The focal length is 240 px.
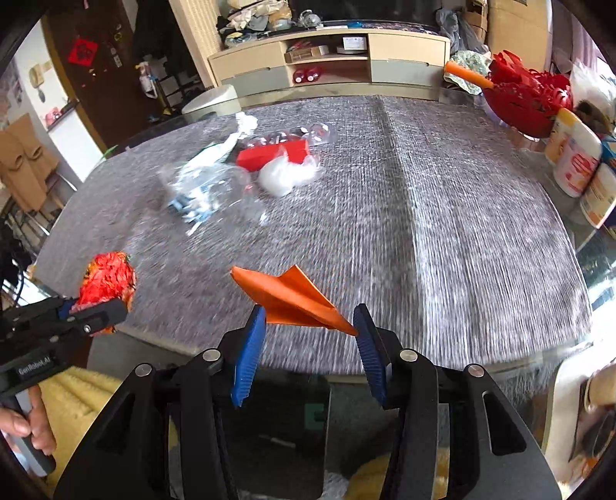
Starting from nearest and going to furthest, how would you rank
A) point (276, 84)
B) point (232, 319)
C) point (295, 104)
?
point (232, 319)
point (295, 104)
point (276, 84)

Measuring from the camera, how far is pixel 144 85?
134.9 centimetres

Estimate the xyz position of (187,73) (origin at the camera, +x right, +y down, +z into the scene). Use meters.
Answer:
(-0.985, -1.480, 1.340)

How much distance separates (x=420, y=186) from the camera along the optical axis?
198 millimetres

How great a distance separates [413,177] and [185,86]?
87.33 inches

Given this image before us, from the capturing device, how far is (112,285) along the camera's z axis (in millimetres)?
123

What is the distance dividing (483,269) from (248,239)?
194 mm

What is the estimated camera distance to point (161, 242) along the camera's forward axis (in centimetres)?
21.7

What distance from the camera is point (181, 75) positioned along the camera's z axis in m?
1.376

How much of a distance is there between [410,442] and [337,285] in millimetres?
124

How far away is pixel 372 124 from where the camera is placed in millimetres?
273

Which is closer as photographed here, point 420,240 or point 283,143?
point 420,240

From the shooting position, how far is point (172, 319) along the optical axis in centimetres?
16.5

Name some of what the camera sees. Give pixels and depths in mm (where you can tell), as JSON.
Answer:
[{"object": "red box", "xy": [273, 154]}, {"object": "red basket", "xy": [527, 100]}, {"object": "folded orange paper", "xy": [289, 295], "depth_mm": 125}, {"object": "blister pack", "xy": [304, 132], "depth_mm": 247}, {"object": "white wad", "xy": [284, 177], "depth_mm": 193}]

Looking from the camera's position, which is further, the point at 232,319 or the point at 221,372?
the point at 232,319

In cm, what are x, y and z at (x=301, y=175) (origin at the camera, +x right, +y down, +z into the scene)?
(-0.5, -6.6, 19.7)

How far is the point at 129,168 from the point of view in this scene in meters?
0.363

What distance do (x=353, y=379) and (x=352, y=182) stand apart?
0.169 meters
